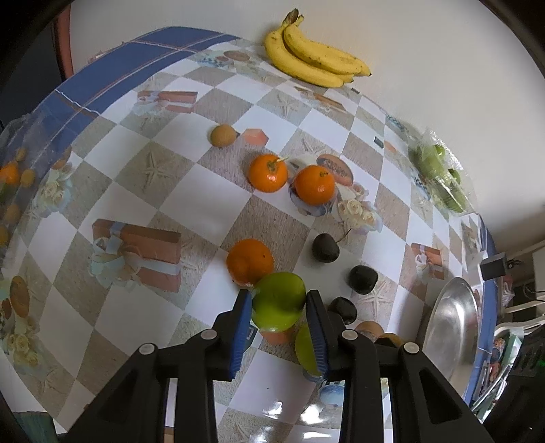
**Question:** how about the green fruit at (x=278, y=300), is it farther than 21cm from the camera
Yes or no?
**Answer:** No

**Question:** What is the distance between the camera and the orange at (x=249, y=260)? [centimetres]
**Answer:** ~14.7cm

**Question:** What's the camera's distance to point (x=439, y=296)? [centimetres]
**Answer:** ~19.9cm

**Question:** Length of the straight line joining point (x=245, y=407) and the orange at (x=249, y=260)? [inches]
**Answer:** ~5.1in

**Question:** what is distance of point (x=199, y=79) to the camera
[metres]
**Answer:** ~0.226m

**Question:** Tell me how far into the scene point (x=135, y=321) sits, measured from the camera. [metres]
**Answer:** ~0.132m

